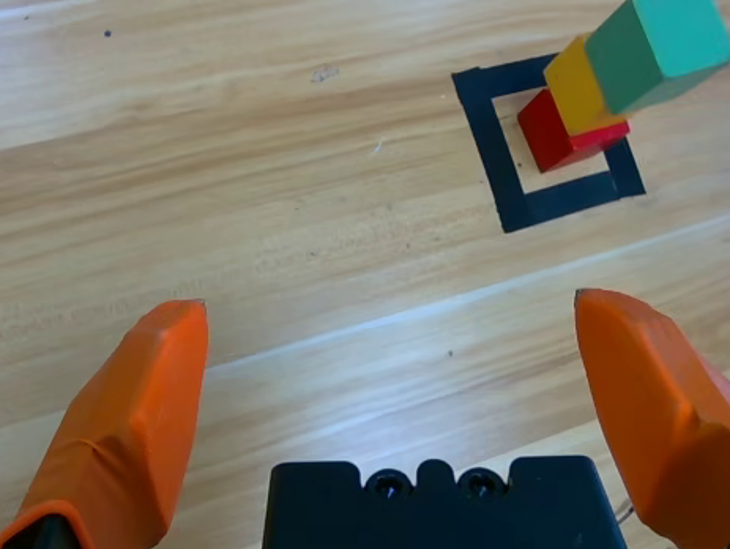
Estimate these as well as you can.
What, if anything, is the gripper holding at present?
Nothing; it is empty.
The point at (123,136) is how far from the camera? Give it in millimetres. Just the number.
333
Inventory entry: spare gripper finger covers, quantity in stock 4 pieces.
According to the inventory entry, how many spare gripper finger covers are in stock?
4 pieces.
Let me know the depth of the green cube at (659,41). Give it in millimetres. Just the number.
266
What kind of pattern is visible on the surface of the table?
A wood grain pattern.
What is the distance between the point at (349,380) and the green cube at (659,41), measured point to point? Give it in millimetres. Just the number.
217
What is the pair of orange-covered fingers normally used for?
They are normally used for grasping and holding objects.
